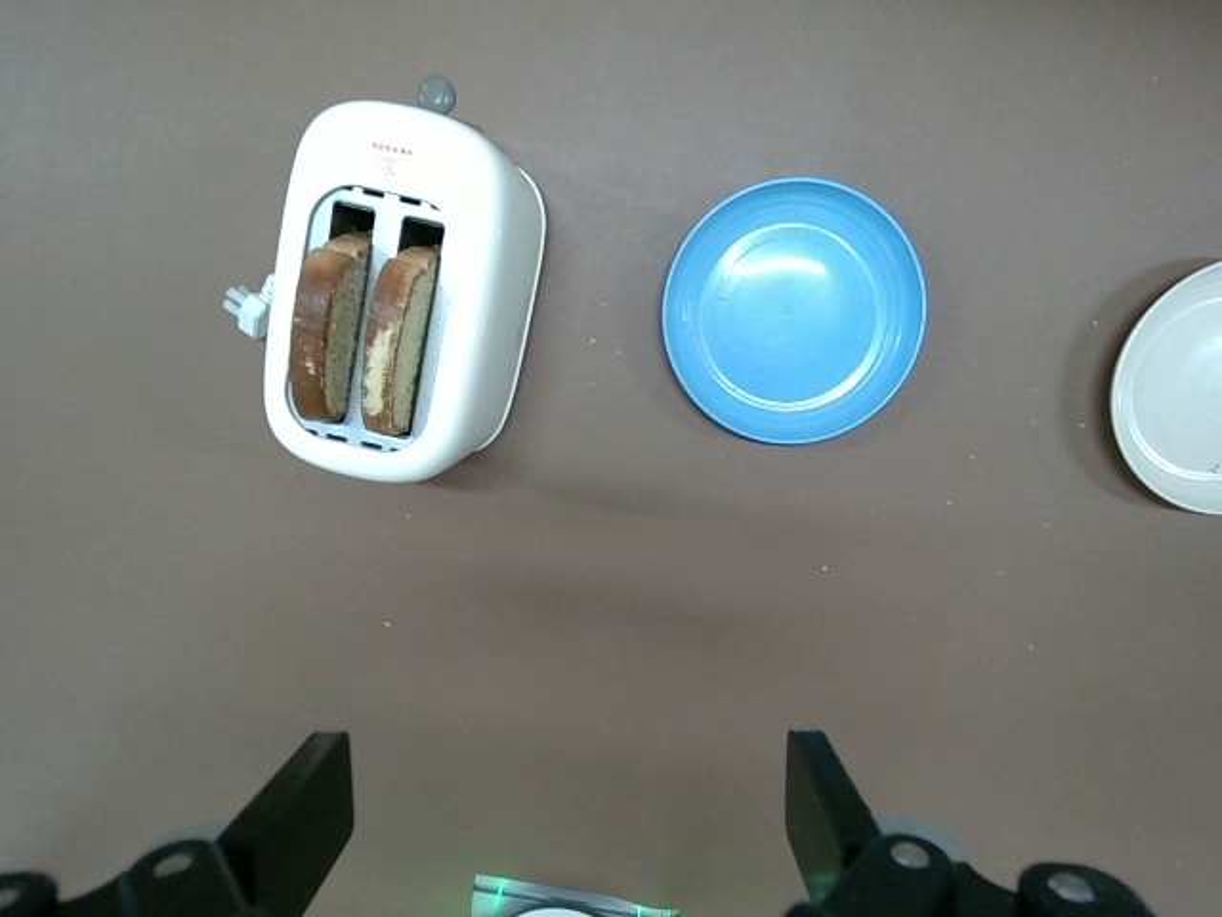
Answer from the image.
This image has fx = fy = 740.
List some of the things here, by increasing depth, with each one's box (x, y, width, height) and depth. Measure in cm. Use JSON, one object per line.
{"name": "bread slice", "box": [361, 246, 78, 190], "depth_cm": 38.8}
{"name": "bread slice", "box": [290, 233, 80, 189], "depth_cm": 39.3}
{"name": "white toaster", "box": [263, 101, 283, 380], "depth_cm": 41.9}
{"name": "white plate", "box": [1111, 262, 111, 252], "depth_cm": 56.2}
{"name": "blue plate", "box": [663, 178, 263, 267], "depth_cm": 57.4}

